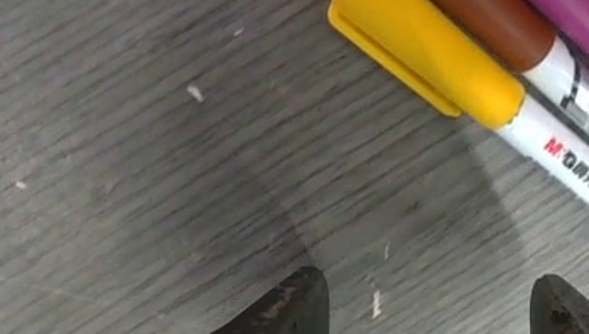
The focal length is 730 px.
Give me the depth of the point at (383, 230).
about 15.0 cm
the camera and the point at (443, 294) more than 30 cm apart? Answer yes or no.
no
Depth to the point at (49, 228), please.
about 14.3 cm
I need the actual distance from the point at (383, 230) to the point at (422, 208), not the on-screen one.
about 0.9 cm
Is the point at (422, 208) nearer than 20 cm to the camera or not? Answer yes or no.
yes
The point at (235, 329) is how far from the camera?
about 10.8 cm
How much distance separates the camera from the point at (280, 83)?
about 13.8 cm
